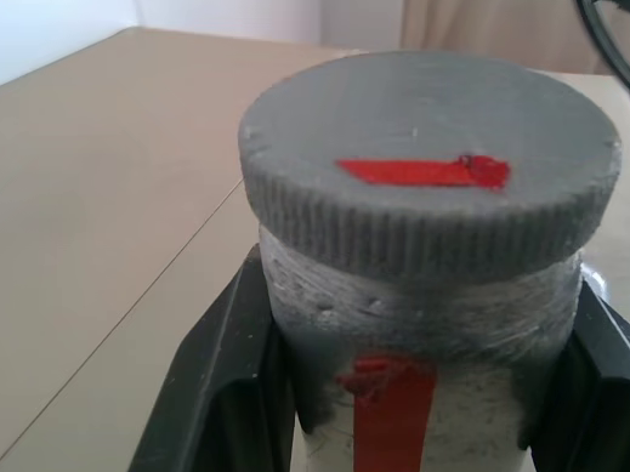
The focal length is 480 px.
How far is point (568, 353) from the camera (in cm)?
6.5
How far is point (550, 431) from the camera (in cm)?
6.9
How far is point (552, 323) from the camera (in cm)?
6.0
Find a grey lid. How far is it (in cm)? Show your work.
Position in the image: (296, 113)
Opposite edges: (242, 158), (616, 174)
Apparent span = sqrt((616 - 242)**2 + (174 - 158)**2) = 374 px
Real span ~ 4.4 cm
Depth = focal length * real span / apparent span = 480 * 4.4 / 374 = 5.6 cm
